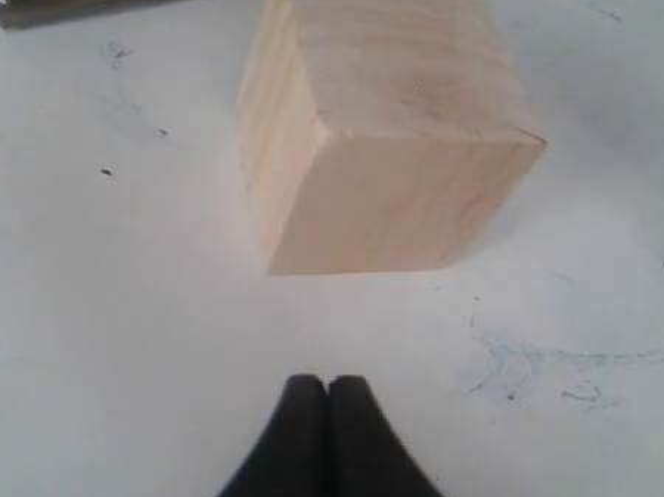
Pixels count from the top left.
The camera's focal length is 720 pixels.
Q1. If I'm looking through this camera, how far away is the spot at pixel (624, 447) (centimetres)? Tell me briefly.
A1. 20.9 cm from the camera.

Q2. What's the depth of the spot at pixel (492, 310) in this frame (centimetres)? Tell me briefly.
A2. Estimated at 22.5 cm.

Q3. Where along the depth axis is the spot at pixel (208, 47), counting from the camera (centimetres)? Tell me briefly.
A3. Estimated at 26.0 cm.

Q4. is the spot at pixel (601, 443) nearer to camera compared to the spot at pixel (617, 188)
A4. Yes.

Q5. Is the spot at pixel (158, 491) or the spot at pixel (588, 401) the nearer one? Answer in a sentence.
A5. The closer one is the spot at pixel (158, 491).

